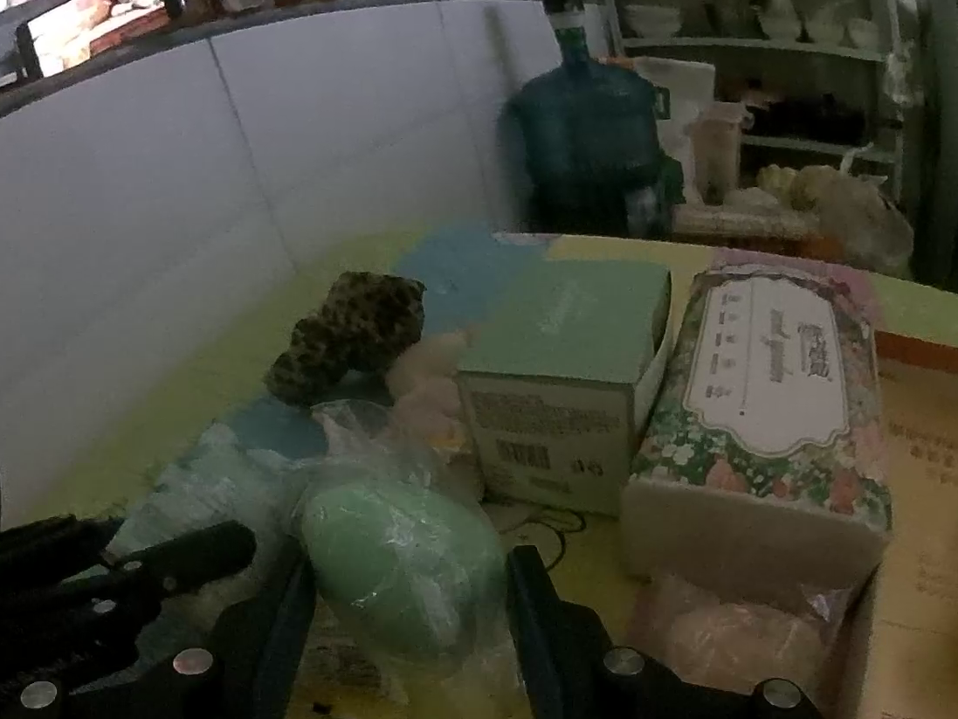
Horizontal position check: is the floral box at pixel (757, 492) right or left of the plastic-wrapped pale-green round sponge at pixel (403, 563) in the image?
Right
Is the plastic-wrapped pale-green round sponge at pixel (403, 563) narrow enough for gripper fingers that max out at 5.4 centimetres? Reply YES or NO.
YES
